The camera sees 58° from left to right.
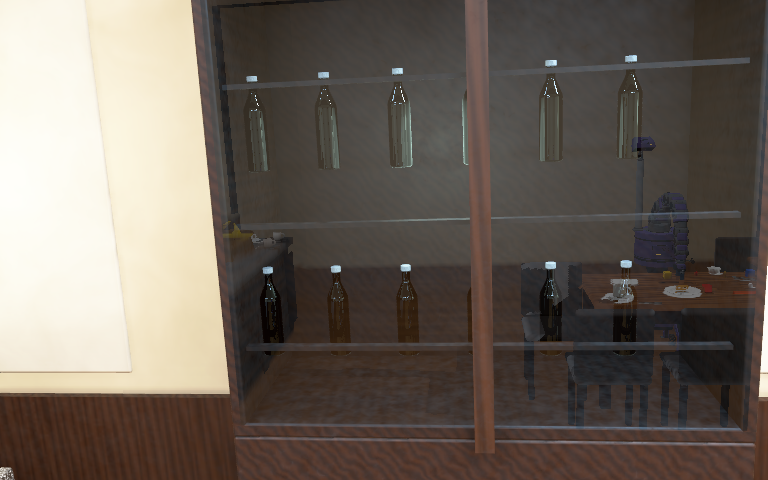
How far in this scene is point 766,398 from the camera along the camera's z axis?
112.11 inches

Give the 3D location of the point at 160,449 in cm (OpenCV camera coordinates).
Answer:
(-103.3, 96.9, 320.3)

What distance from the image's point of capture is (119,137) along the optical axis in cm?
295.8

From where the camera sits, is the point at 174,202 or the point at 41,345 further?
the point at 41,345

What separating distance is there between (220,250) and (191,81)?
1.02 meters

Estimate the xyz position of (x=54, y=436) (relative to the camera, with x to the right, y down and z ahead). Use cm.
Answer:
(-154.8, 92.3, 325.6)

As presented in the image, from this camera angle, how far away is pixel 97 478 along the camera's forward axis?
3.28m

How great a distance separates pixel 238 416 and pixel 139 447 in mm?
1190

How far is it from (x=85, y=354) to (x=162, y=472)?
0.65 metres

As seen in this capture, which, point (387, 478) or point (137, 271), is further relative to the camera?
point (137, 271)

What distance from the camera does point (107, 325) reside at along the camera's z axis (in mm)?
3137

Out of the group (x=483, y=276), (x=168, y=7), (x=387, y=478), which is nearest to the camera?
(x=483, y=276)

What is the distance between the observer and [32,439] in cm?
327.3

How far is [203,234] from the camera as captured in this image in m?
3.00

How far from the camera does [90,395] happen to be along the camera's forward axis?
3.21 meters

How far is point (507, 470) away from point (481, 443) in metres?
0.18

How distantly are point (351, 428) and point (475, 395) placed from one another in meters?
0.44

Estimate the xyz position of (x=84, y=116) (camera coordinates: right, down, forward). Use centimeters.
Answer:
(-127.4, -52.5, 294.7)

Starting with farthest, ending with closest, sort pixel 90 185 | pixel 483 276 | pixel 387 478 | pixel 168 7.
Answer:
pixel 90 185, pixel 168 7, pixel 387 478, pixel 483 276

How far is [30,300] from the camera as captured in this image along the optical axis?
315.7cm

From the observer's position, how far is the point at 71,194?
302.7 cm

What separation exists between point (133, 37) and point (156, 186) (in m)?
0.62
